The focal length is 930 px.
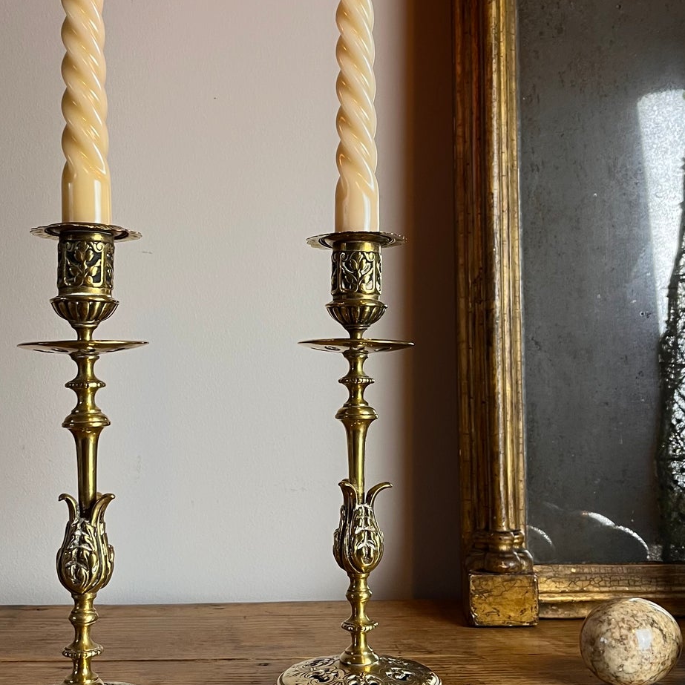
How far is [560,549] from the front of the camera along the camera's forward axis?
89 centimetres

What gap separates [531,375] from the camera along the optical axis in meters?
0.89

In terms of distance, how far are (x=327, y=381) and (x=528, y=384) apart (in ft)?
0.65

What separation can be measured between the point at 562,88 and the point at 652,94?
0.09 meters

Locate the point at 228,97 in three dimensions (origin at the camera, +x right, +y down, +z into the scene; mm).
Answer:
(-115, -249, 935)

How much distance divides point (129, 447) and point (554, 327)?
1.42 feet

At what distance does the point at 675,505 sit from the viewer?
0.89m

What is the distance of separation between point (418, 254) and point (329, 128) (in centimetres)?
16

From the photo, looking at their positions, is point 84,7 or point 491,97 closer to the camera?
point 84,7

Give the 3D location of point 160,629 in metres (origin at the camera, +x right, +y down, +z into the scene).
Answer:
(-0.16, 0.25, 0.83)

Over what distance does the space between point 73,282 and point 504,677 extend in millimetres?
431

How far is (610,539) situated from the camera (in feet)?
2.93

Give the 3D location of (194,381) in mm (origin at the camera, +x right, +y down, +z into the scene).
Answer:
(-149, 38, 934)

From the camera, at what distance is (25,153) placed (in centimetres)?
92

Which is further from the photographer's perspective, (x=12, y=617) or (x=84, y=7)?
(x=12, y=617)

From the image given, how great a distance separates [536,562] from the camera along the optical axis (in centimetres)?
89

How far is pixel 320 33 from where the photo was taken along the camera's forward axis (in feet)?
3.09

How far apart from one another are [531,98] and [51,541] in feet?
2.10

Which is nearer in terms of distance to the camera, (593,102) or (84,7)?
(84,7)

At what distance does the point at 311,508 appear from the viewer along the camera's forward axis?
0.94 m

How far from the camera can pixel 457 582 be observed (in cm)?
96
